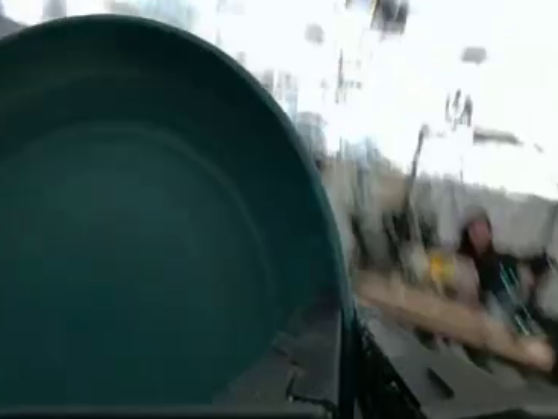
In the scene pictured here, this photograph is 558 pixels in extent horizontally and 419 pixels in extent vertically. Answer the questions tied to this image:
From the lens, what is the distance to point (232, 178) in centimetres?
14.6

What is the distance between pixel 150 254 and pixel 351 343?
80mm

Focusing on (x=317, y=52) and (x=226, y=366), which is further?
(x=317, y=52)

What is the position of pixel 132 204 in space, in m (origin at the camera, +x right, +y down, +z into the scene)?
(-0.046, -0.002, 0.154)

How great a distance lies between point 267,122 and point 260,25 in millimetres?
3674

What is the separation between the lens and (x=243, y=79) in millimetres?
134

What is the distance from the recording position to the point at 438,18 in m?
3.334

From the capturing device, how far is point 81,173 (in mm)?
160

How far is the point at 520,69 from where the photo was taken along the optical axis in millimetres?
3180

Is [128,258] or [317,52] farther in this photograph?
[317,52]

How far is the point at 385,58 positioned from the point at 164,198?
139.06 inches

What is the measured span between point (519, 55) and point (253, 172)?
140.63 inches

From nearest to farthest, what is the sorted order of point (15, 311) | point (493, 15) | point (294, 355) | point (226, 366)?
point (294, 355) < point (226, 366) < point (15, 311) < point (493, 15)

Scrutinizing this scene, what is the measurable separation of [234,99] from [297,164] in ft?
0.097

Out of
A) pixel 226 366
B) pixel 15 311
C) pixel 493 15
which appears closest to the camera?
pixel 226 366

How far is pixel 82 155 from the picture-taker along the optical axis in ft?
0.530

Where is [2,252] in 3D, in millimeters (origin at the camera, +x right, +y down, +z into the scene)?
(-90, 14, 160)

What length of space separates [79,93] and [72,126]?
0.038 feet

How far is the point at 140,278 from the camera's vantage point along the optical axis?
14.7 centimetres

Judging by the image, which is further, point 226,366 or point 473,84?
point 473,84

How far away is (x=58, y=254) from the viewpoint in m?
0.155

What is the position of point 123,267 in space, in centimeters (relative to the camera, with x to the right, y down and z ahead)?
(-4.7, 1.8, 14.9)

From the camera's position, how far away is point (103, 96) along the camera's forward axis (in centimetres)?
15.9
